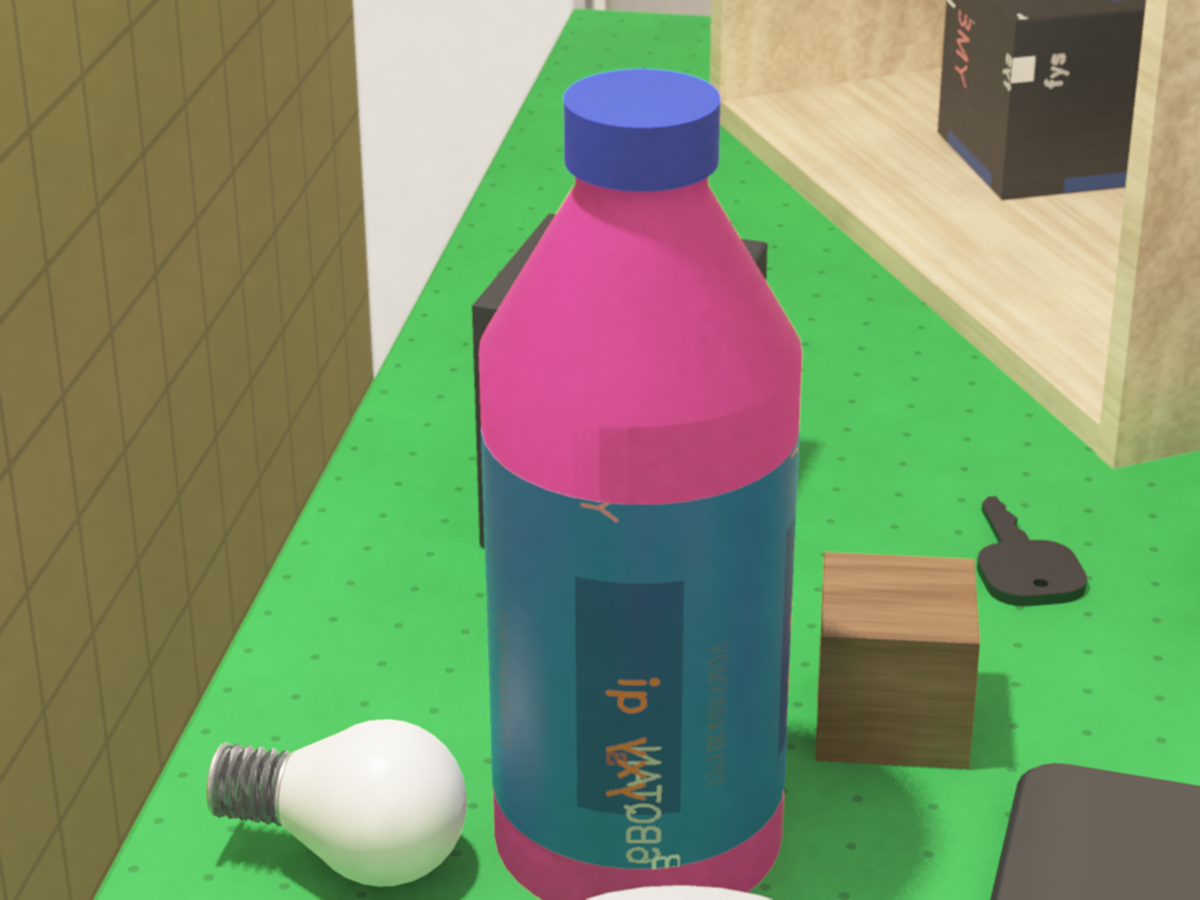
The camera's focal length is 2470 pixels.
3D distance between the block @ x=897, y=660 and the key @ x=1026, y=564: 3.8 inches.
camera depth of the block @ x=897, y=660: 22.2 inches.
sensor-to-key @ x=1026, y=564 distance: 25.5 inches.
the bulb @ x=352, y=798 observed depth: 20.5 inches.
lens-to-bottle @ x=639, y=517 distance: 18.9 inches.
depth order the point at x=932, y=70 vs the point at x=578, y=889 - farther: The point at x=932, y=70.
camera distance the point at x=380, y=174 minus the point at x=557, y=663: 101.0 inches.
